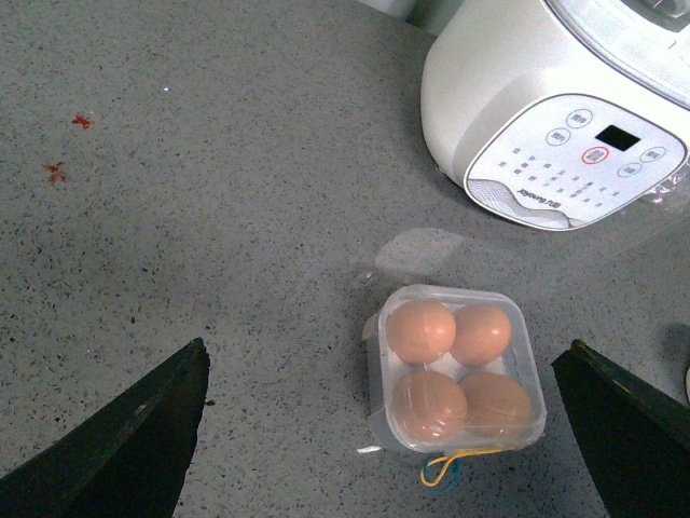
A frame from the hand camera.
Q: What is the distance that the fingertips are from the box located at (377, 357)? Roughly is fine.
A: 18 centimetres, roughly.
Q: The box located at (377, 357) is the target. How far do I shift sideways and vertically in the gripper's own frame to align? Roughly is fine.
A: It's 1 centimetre right and 12 centimetres down in the gripper's frame.
